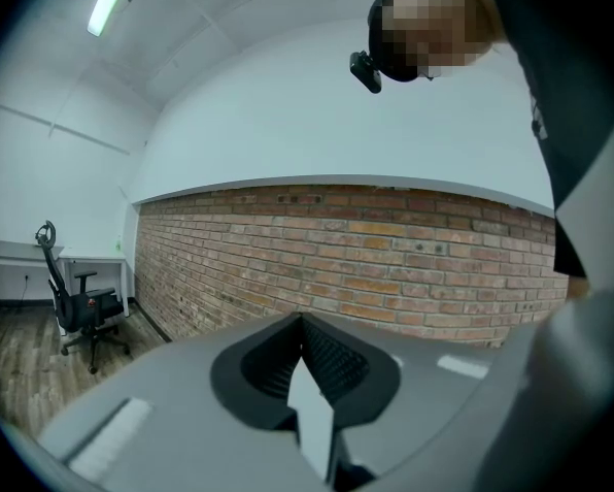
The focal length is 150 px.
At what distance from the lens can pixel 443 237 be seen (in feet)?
1.675

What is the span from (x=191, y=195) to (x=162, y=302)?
1038 millimetres

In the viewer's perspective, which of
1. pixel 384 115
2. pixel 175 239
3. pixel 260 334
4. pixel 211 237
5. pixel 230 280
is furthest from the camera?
pixel 175 239

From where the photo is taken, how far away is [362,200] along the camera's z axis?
0.620 metres

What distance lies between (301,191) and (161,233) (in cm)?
140.9

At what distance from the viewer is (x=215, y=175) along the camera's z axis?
70.9cm

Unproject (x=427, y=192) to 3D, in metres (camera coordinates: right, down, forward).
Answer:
(0.497, -0.216, 0.534)

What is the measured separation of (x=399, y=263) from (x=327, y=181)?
435mm

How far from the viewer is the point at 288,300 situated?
0.698m

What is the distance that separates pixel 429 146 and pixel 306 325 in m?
0.671

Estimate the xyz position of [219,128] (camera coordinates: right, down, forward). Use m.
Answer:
(-0.538, -0.730, 0.740)

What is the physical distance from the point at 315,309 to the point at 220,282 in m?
0.574

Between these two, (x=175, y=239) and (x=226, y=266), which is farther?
(x=175, y=239)

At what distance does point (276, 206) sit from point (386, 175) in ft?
1.657

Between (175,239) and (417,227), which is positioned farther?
(175,239)

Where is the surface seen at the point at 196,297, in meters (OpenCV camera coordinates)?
(-0.756, 0.363, 0.907)

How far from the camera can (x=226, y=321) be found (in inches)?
31.95

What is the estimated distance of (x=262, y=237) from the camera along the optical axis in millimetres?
760

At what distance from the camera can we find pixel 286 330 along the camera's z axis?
91 millimetres

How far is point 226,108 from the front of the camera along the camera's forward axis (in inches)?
29.25

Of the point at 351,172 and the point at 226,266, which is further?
the point at 226,266

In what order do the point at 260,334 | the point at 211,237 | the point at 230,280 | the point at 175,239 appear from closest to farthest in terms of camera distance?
the point at 260,334
the point at 230,280
the point at 211,237
the point at 175,239

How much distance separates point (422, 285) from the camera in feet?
1.740
